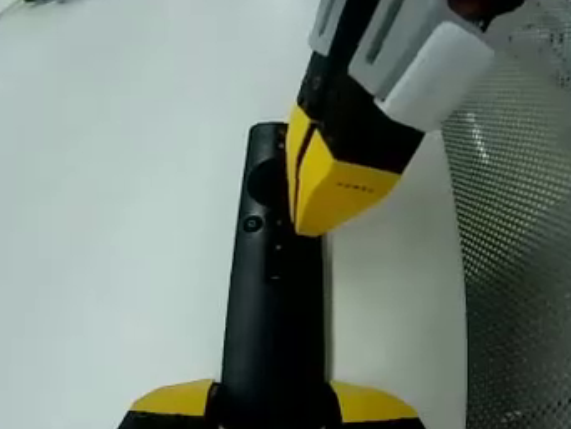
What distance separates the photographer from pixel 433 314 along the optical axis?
0.468 ft

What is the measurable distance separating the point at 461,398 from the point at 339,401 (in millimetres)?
69

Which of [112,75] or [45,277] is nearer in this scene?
[45,277]

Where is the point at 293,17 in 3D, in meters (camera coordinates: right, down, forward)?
(0.008, -0.185, 0.297)

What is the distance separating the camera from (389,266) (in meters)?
0.157

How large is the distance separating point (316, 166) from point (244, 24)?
24.3 cm

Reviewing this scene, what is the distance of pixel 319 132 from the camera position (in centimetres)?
10.8

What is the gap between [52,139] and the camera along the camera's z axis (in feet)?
0.682

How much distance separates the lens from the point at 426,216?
0.563ft

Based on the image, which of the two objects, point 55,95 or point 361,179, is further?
point 55,95

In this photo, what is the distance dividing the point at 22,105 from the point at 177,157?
0.180 meters

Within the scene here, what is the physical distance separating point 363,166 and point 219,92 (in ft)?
0.526

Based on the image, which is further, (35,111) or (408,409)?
(35,111)

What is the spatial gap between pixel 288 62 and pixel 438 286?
191mm

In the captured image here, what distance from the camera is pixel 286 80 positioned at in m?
0.236

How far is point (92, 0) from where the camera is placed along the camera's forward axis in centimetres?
35.7

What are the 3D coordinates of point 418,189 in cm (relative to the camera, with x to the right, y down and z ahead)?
(7.2, -1.3, 18.1)

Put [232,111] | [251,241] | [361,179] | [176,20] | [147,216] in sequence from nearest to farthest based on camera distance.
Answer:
[361,179] < [251,241] < [147,216] < [232,111] < [176,20]

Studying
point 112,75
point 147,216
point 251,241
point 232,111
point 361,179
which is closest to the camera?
point 361,179

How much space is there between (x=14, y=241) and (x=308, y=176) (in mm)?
176

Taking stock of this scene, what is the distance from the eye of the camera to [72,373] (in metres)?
0.127

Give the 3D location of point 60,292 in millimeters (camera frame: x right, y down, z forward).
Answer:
(-112, 40, 148)

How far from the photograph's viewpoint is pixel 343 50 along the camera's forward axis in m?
0.107
